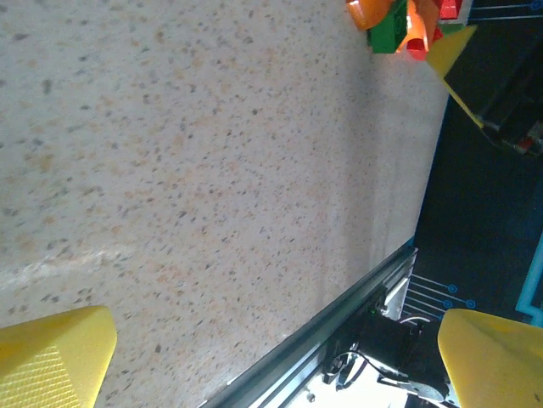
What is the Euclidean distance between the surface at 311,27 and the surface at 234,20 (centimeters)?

7.1

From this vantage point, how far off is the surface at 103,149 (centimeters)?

12.3

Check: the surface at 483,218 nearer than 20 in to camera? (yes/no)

No

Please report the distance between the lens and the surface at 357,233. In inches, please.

14.9

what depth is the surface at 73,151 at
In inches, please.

4.5

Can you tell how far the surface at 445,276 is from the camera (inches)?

27.1

